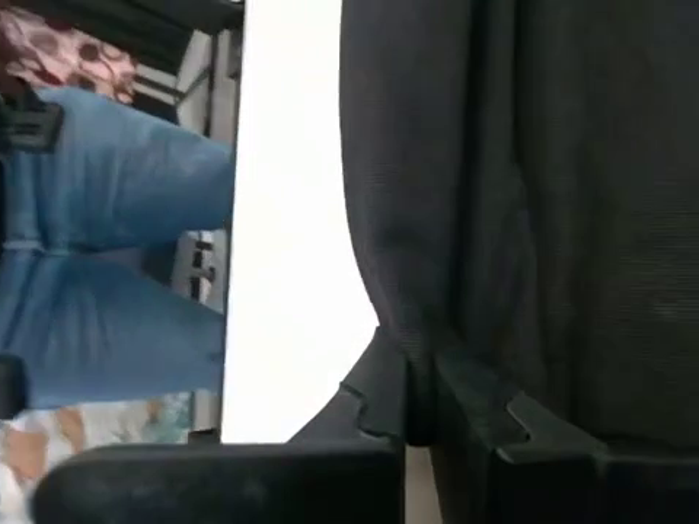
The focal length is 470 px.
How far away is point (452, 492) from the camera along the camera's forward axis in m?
0.078

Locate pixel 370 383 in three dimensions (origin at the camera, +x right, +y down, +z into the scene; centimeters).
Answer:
(0.3, 2.0, 7.6)

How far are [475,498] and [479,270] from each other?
0.055 m

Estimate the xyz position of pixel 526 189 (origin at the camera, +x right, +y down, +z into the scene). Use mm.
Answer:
(41, -17, 109)

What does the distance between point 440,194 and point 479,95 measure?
27 mm

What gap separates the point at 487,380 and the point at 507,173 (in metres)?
0.055

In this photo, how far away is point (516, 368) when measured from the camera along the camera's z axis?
104 millimetres

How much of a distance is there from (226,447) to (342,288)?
112 mm

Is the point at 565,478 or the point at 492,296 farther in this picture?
the point at 492,296

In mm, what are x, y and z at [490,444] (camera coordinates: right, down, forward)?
(18, 24, 61)

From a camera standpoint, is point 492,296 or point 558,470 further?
point 492,296

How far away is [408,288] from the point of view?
0.348 feet

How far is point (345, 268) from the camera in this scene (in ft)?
0.487

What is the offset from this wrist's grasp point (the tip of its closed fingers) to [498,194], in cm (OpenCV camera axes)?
(1.9, -3.5, 0.3)

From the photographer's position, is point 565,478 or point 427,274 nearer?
point 565,478

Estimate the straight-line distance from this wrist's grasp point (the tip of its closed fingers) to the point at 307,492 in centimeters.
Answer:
7.4

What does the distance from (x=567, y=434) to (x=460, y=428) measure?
0.016 meters

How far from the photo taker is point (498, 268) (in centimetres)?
10.8

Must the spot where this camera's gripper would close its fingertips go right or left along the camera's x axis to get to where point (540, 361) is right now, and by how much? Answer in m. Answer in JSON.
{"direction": "right", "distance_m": 0.026}

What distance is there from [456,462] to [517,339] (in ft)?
0.127

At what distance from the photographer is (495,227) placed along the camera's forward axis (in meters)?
0.110

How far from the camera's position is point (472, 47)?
115 millimetres

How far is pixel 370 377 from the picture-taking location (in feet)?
0.257

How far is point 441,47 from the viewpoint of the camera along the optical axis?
4.52 inches
